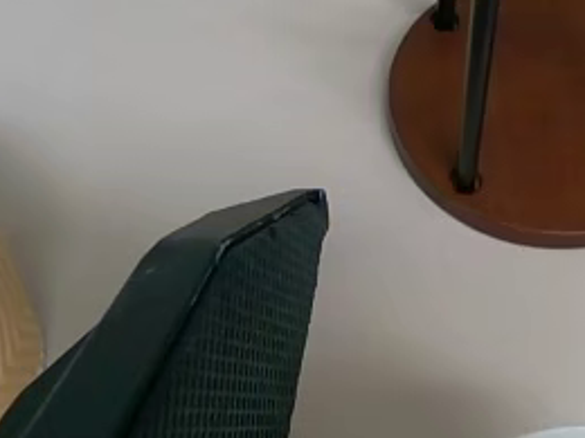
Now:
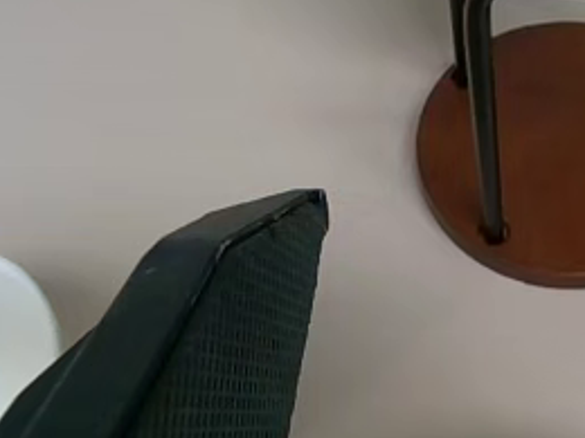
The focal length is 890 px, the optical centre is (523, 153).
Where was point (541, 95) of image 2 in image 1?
[519, 43]
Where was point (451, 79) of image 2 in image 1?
[429, 21]
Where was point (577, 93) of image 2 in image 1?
[556, 47]
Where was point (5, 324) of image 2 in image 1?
out of view
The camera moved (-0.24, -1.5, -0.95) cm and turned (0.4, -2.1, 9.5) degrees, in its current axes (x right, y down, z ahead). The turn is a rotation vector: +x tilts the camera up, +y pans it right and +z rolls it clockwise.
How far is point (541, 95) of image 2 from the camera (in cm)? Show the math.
Match in image 1: (519, 43)
Lens distortion: small
Corrected for the turn = (519, 43) rotated by (-0.4, 2.1, -9.5) degrees = (534, 49)
Disparity in y = 49 - 95 = -46 px
Pixels from centre = 49 - 153 = -104 px
Depth = (focal length * move down - pixels from centre * move ahead) / disparity = (890 * (-1.5) - (-104) * (-0.95)) / (-46) = (-1335 - 98.8) / (-46) = -1433.8 / (-46) = 31.2 cm
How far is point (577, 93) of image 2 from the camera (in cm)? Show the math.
Match in image 1: (556, 47)
Lens distortion: small
Corrected for the turn = (556, 47) rotated by (-0.4, 2.1, -9.5) degrees = (571, 46)
Disparity in y = 46 - 93 = -47 px
Pixels from centre = 46 - 153 = -107 px
Depth = (focal length * move down - pixels from centre * move ahead) / disparity = (890 * (-1.5) - (-107) * (-0.95)) / (-47) = (-1335 - 101.65) / (-47) = -1436.65 / (-47) = 30.6 cm
